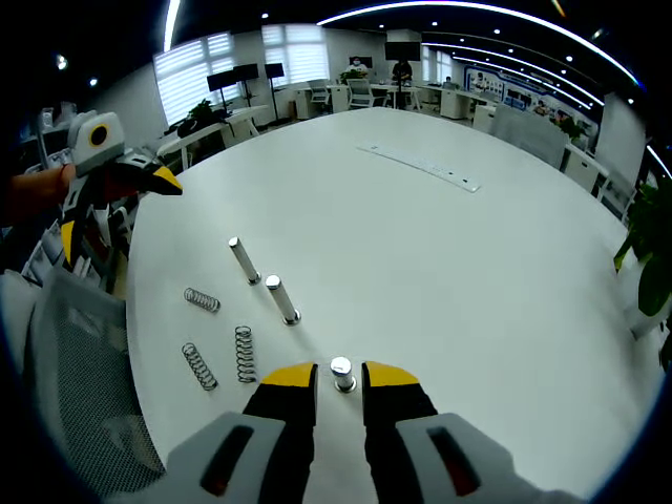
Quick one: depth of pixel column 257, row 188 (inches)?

15 in.

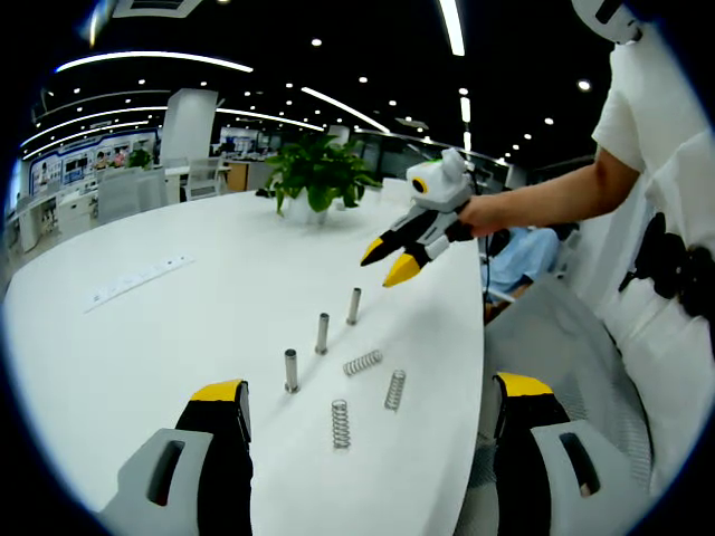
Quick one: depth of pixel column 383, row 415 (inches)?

9 in.

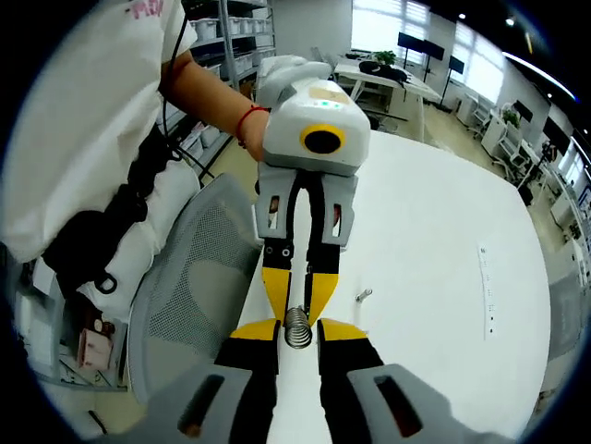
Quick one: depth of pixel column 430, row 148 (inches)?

25 in.

